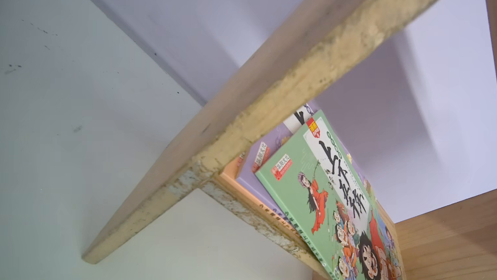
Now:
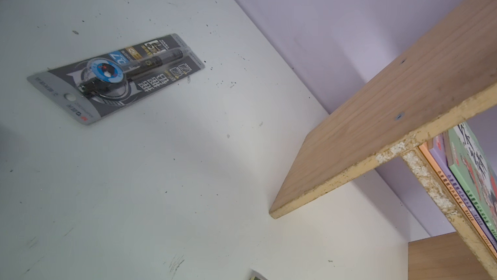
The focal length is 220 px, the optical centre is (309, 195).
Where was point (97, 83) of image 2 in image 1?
out of view
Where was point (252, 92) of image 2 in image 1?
[65, 80]
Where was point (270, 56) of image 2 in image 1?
[110, 33]
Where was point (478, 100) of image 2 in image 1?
[254, 117]
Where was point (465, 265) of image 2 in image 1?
hidden
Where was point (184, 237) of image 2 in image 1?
out of view
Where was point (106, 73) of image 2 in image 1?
out of view
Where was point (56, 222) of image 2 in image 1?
out of view
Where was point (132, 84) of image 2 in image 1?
out of view
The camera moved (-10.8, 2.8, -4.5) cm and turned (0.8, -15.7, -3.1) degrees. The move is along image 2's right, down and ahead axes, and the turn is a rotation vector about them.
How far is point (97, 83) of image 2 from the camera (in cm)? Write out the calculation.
Same point in image 1: out of view, so can't triangulate
Depth ≈ 23.5 cm
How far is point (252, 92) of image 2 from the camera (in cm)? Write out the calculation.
Same point in image 1: (65, 80)
Lens distortion: small, but non-square pixels can throw off triangulation
Depth ≈ 38.9 cm
